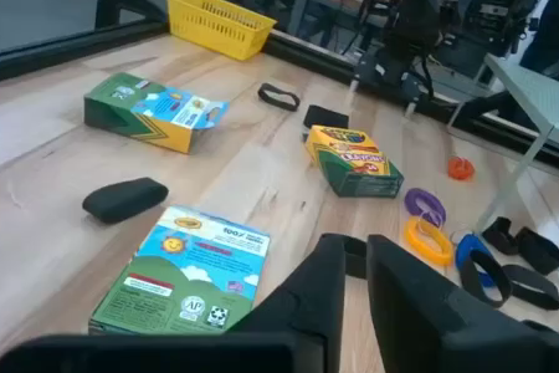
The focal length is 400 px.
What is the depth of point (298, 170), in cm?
41.7
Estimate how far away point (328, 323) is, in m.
0.061
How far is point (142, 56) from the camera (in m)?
0.526
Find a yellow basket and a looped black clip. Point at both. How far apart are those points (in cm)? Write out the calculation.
Yellow basket: pixel (210, 21), depth ~ 61.1 cm
Looped black clip: pixel (267, 88), depth ~ 56.1 cm
Difference in the image plane ~ 14.8 cm
Depth difference = 61.1 - 56.1 = 5.0 cm
Straight-line distance = sqrt(difference in the image plane**2 + depth difference**2) = sqrt(14.8**2 + 5.0**2) = 15.6 cm
